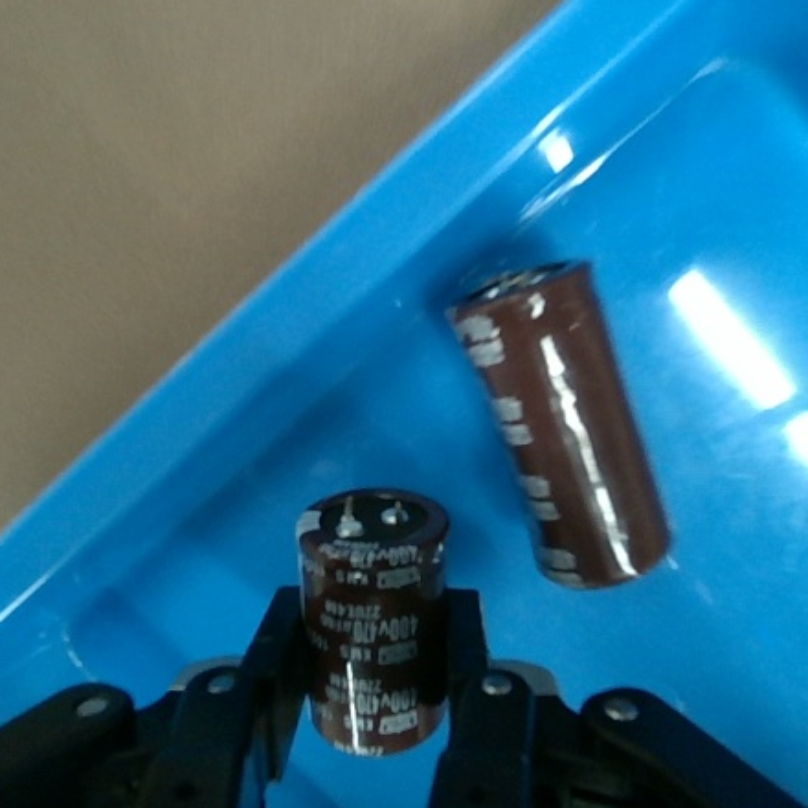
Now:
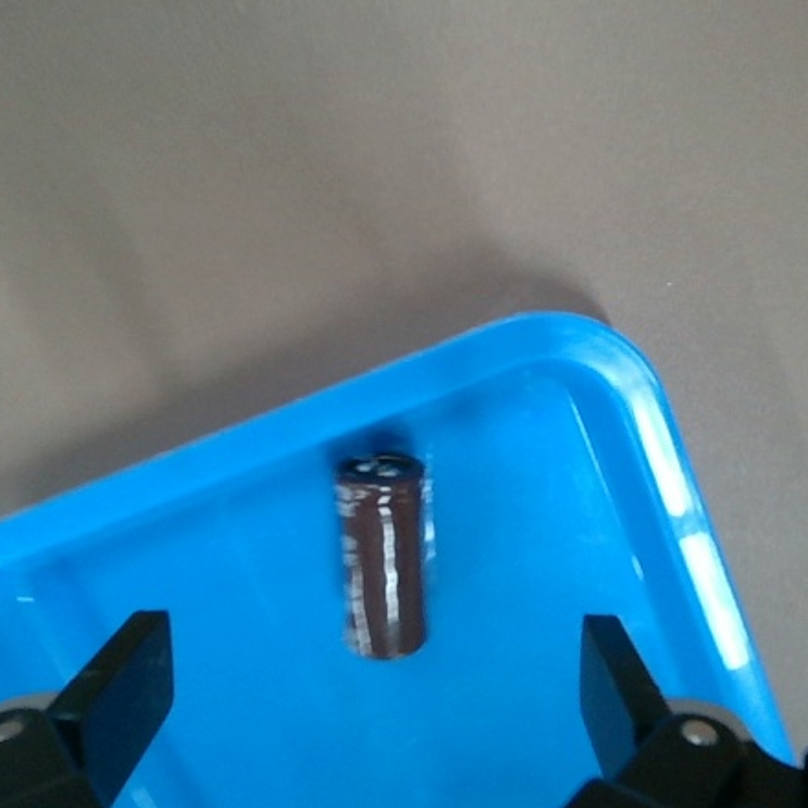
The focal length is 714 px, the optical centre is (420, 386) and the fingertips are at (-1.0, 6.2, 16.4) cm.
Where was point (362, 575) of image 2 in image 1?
[541, 455]
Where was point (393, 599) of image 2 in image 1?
[597, 475]
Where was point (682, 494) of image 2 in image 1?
out of view
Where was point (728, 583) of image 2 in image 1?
out of view
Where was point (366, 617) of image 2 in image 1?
[565, 523]
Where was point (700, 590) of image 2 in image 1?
out of view
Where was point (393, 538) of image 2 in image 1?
[571, 373]
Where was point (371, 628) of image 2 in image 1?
[579, 538]
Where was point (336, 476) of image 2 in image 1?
[457, 314]
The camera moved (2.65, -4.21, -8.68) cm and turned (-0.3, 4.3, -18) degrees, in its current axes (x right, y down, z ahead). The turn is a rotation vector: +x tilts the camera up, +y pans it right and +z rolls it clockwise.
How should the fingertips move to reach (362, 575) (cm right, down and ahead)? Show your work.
Same point in image 1: (541, 455)
Lens distortion: small
Corrected for the turn = (541, 455) rotated by (0.3, -4.3, 18) degrees = (461, 476)
Disparity in x = 461 - 362 = 99 px
Pixels from centre = 461 - 420 = 41 px
Depth = (focal length × move right - pixels from centre × move ahead) / disparity = (714 × 2.65 - 41 × (-8.68)) / 99 = (1892.1 - (-355.88)) / 99 = 2247.98 / 99 = 22.7 cm
Right of the camera = (x - centre x) × depth / focal length = (362 - 420) × 22.7 / 714 = -1.8 cm
Down from the camera = (y - centre y) × depth / focal length = (575 - 386) × 22.7 / 714 = 6.0 cm
Offset = (right, down, depth) - fingertips = (-1.8, 6.0, 22.7) - (-1.0, 6.2, 16.4) = (-0.8, -0.2, 6.3) cm
Would the fingertips close on that exact spot? no
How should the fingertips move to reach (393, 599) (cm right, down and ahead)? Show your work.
Same point in image 1: (597, 475)
Lens distortion: small
Corrected for the turn = (597, 475) rotated by (0.3, -4.3, 18) degrees = (507, 511)
Disparity in x = 507 - 393 = 114 px
Pixels from centre = 507 - 420 = 87 px
Depth = (focal length × move right - pixels from centre × move ahead) / disparity = (714 × 2.65 - 87 × (-8.68)) / 114 = (1892.1 - (-755.16)) / 114 = 2647.26 / 114 = 23.2 cm
Right of the camera = (x - centre x) × depth / focal length = (393 - 420) × 23.2 / 714 = -0.9 cm
Down from the camera = (y - centre y) × depth / focal length = (599 - 386) × 23.2 / 714 = 6.9 cm
Offset = (right, down, depth) - fingertips = (-0.9, 6.9, 23.2) - (-1.0, 6.2, 16.4) = (0.1, 0.7, 6.8) cm
Would the fingertips close on that exact spot? no
